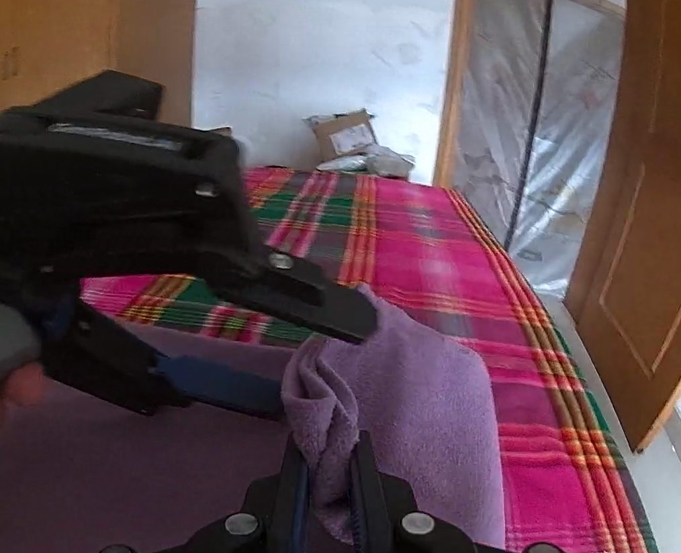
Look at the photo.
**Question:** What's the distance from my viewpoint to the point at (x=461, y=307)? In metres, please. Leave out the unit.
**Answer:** 0.324

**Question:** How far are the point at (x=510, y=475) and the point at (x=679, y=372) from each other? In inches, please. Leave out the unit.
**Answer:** 48.6

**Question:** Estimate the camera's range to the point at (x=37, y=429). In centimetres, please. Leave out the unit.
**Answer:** 15.5

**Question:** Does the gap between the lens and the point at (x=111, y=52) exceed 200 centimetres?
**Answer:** no

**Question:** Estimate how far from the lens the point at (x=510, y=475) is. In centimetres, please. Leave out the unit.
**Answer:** 17.4

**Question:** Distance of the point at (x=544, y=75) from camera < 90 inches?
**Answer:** yes

